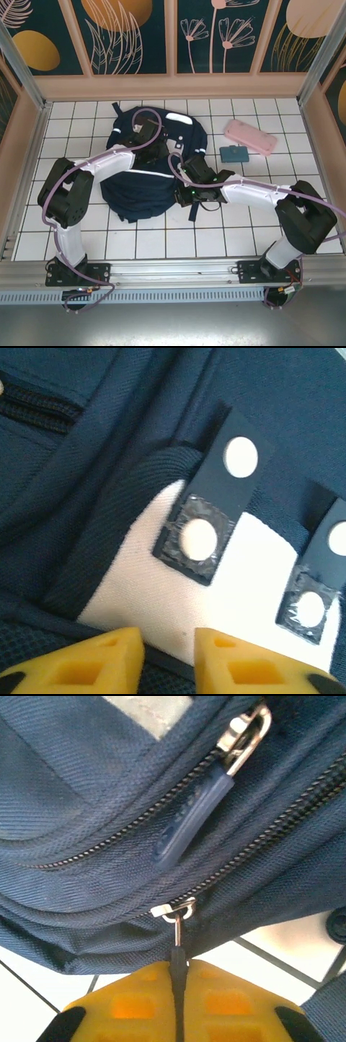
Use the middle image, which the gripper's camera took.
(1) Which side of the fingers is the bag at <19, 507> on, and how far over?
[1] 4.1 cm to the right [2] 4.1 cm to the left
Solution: [2] 4.1 cm to the left
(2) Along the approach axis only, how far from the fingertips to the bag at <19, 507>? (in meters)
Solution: 0.008 m
